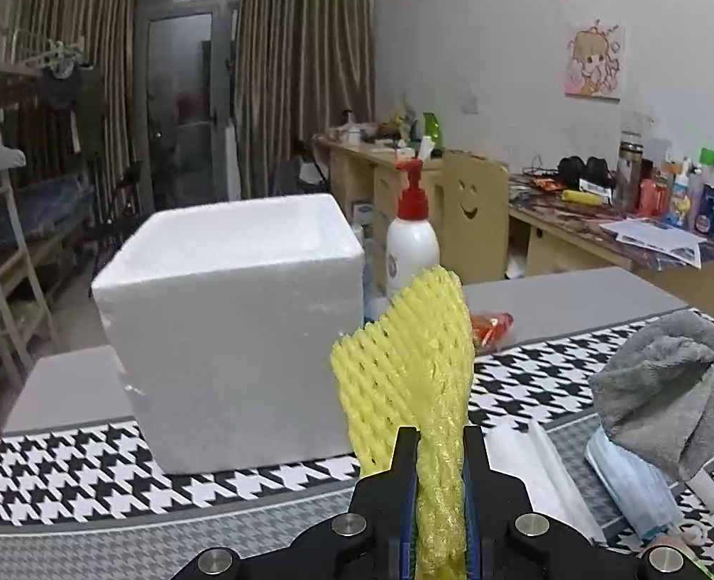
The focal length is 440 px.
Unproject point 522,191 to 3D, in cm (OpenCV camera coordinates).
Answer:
(48.6, -30.6, 122.9)

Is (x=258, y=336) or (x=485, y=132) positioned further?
(x=485, y=132)

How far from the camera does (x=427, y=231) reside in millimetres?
370

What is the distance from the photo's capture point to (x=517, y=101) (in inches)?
71.24

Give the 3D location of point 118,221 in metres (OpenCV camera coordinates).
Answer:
(-1.670, -0.490, 2.682)

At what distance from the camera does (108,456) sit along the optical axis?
31.5cm

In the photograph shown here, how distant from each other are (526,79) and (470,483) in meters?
2.056

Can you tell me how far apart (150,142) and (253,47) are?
1178 mm

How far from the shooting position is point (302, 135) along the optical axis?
3592 mm

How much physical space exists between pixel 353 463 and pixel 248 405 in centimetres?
9.1

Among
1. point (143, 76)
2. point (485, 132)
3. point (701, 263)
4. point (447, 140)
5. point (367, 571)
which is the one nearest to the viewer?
point (367, 571)

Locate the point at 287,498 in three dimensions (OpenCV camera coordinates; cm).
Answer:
(-5.4, 14.4, 28.2)

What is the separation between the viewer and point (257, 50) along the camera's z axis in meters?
3.220

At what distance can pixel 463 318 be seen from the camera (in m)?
0.145

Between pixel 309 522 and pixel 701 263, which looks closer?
pixel 309 522

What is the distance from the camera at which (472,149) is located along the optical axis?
226.4cm

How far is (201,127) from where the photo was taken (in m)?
3.502

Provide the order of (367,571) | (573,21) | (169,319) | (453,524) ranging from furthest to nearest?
(573,21), (169,319), (453,524), (367,571)

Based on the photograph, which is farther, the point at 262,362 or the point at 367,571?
the point at 262,362

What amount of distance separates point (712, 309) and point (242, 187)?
11.407ft

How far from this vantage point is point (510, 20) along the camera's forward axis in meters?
1.731

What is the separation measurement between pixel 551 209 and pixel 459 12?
1.788 meters

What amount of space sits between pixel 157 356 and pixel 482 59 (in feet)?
7.518
